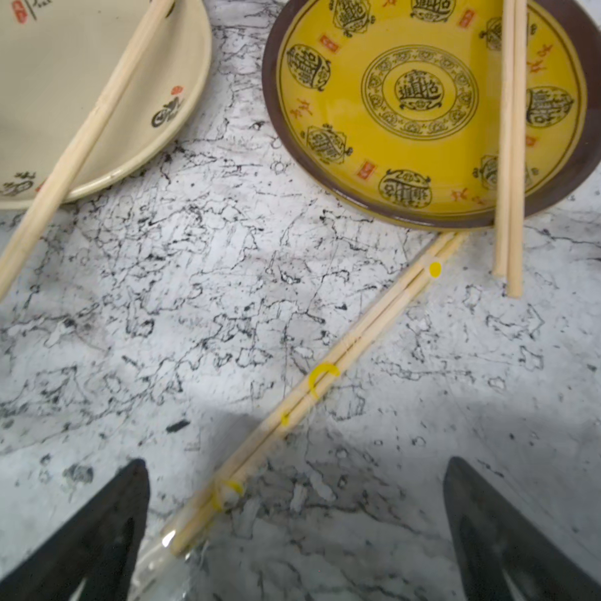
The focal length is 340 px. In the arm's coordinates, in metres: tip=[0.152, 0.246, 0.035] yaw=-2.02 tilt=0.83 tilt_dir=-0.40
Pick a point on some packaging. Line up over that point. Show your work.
Packaging: pixel (154, 567)
Going straight down, the gripper lands at: (303, 472)
Error right in the picture ≈ -0.051 m
Error up in the picture ≈ -0.028 m
Picture right, in the arm's axes = (cos(yaw), sin(yaw)) = (cos(-2.02), sin(-2.02)) = (-0.434, -0.901)
Picture up, in the arm's axes = (-sin(yaw), cos(yaw)) = (0.901, -0.434)
Move = error right · picture right + error up · picture up = -0.051 · (-0.434, -0.901) + (-0.028) · (0.901, -0.434) = (-0.003, 0.058) m
New position = tip + move = (0.152, 0.246) + (-0.003, 0.058) = (0.149, 0.304) m
Distance to move = √((-0.003)² + 0.058²) = 0.058 m
Lined up to begin with (within 0.02 m)? 0.058 ≥ 0.02, so no
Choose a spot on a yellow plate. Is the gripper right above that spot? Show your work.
Yellow plate: pixel (400, 215)
Going straight down, the gripper lands at: (303, 472)
Error right in the picture ≈ 0.038 m
Error up in the picture ≈ 0.086 m
Picture right, in the arm's axes = (cos(yaw), sin(yaw)) = (cos(-2.02), sin(-2.02)) = (-0.434, -0.901)
Picture up, in the arm's axes = (-sin(yaw), cos(yaw)) = (0.901, -0.434)
Move = error right · picture right + error up · picture up = 0.038 · (-0.434, -0.901) + 0.086 · (0.901, -0.434) = (0.061, -0.072) m
New position = tip + move = (0.152, 0.246) + (0.061, -0.072) = (0.213, 0.174) m
Distance to move = √(0.061² + (-0.072)²) = 0.094 m
Lined up (within 0.02 m)? 0.094 ≥ 0.02, so no
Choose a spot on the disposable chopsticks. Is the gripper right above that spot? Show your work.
Disposable chopsticks: pixel (312, 385)
Going straight down, the gripper lands at: (303, 472)
Error right in the picture ≈ 0.004 m
Error up in the picture ≈ 0.027 m
Picture right, in the arm's axes = (cos(yaw), sin(yaw)) = (cos(-2.02), sin(-2.02)) = (-0.434, -0.901)
Picture up, in the arm's axes = (-sin(yaw), cos(yaw)) = (0.901, -0.434)
Move = error right · picture right + error up · picture up = 0.004 · (-0.434, -0.901) + 0.027 · (0.901, -0.434) = (0.023, -0.015) m
New position = tip + move = (0.152, 0.246) + (0.023, -0.015) = (0.175, 0.231) m
Distance to move = √(0.023² + (-0.015)²) = 0.027 m
Lined up (within 0.02 m)? 0.027 ≥ 0.02, so no
